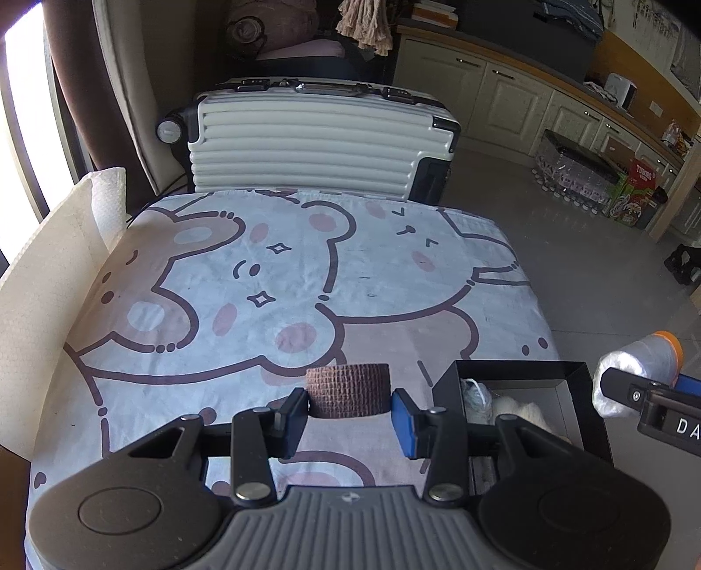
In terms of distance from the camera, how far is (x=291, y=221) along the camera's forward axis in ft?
1.711

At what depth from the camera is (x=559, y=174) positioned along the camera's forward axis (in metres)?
1.088

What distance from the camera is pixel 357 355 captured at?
0.383 m

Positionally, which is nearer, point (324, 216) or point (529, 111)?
point (324, 216)

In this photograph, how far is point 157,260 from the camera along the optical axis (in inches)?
17.61

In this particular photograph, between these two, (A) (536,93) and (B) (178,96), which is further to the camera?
(A) (536,93)

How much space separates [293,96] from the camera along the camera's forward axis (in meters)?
0.451

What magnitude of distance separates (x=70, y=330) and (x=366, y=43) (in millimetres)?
594

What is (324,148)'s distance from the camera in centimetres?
51.0

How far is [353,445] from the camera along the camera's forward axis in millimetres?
318

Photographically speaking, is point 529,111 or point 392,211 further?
point 529,111

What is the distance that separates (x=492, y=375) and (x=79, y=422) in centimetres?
50.0

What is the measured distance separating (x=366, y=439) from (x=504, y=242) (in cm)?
46.5

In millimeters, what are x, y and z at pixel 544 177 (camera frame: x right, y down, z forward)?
(879, -639, 1180)

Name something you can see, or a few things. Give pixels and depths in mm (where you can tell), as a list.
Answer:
- plastic-wrapped roll (638,368)
- brown bandage roll (348,390): 141 mm
- table (272,280): 440 mm

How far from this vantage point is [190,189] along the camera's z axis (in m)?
0.589

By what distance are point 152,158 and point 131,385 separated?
420 mm

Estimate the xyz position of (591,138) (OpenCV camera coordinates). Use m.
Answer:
(1.220, -0.910, 1.115)
